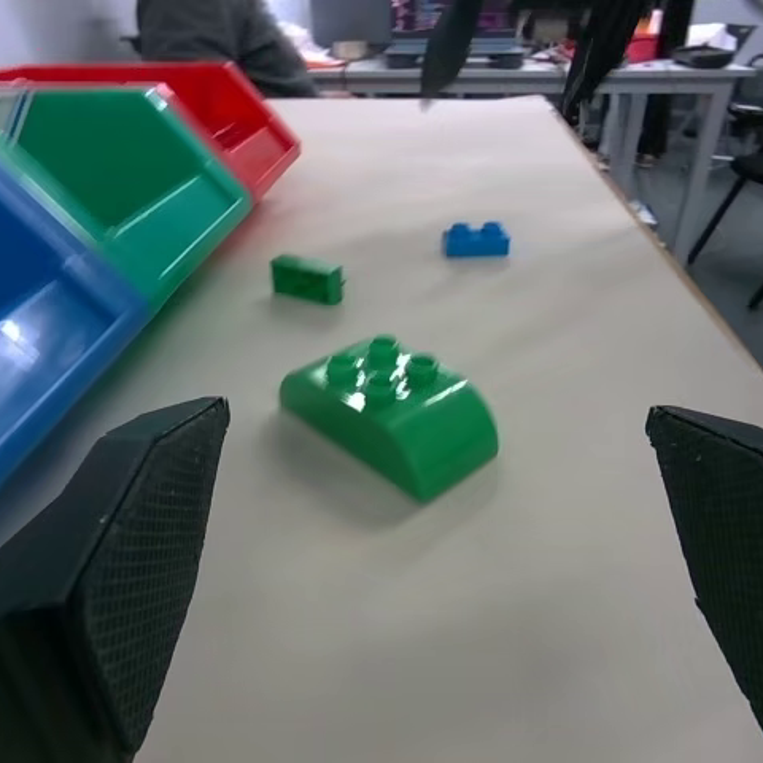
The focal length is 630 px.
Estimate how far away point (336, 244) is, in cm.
33.2
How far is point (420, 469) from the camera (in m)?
0.161
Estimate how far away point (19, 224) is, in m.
0.173
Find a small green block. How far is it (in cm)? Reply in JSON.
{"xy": [298, 277], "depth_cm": 27.0}
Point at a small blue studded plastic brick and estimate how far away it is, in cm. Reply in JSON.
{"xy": [461, 242], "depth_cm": 30.9}
